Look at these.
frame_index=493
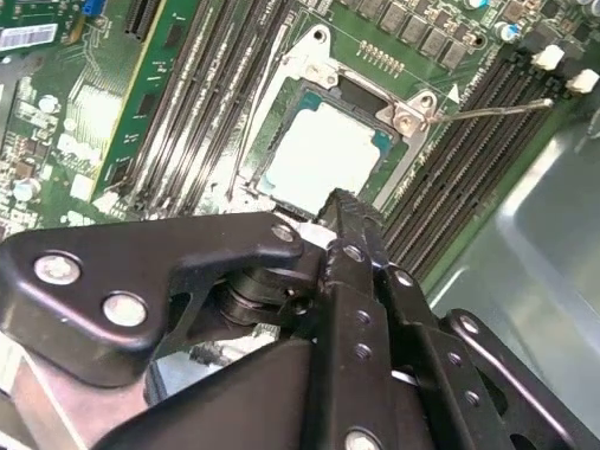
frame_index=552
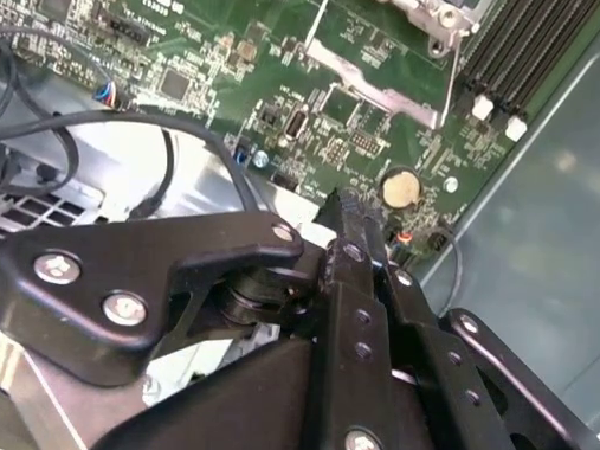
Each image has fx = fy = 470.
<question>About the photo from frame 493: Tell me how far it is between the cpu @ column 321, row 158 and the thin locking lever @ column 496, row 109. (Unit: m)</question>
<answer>0.083m</answer>
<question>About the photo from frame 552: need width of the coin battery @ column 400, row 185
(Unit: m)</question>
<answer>0.022m</answer>
